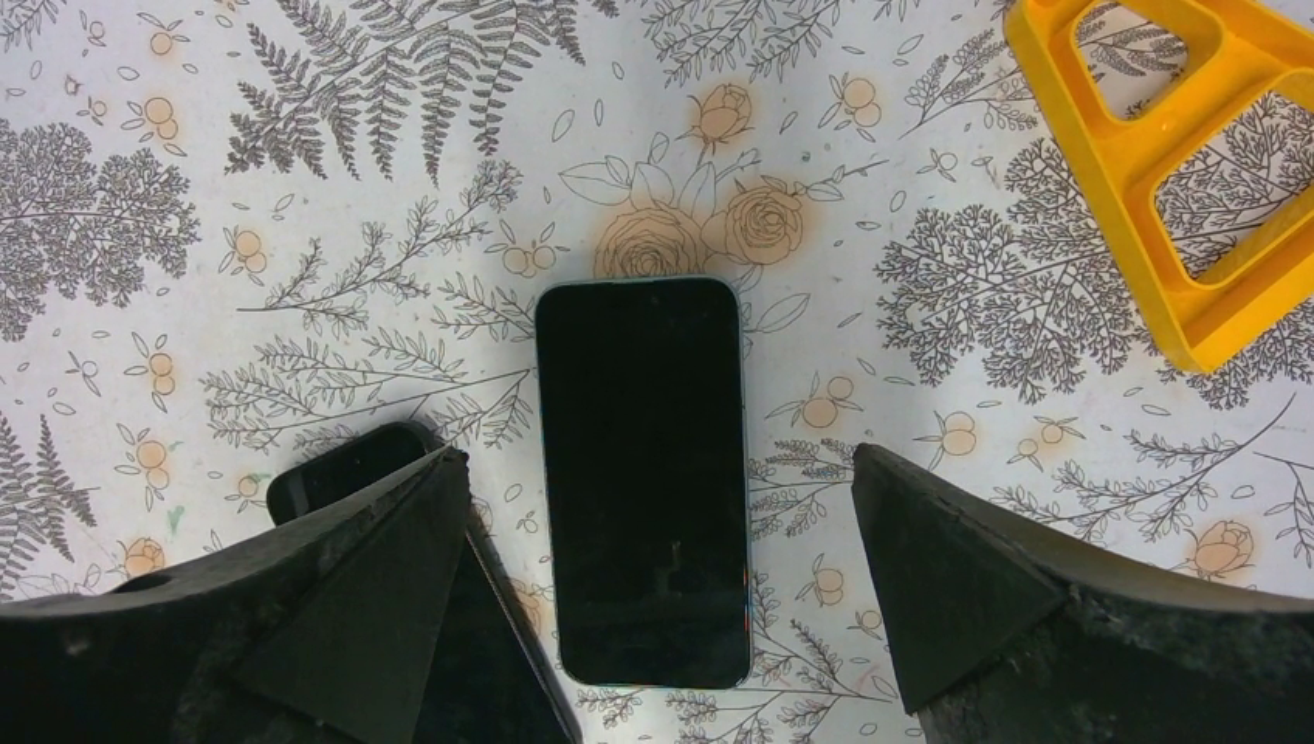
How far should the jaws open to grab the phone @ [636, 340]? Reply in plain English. To fit around the phone @ [636, 340], the fingers should spread 70 mm.
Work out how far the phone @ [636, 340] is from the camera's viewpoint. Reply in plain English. The camera's distance to the phone @ [636, 340] comes out to 227 mm.
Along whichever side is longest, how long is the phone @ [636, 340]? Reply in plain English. Based on the photo, the length of the phone @ [636, 340] is estimated at 144 mm.
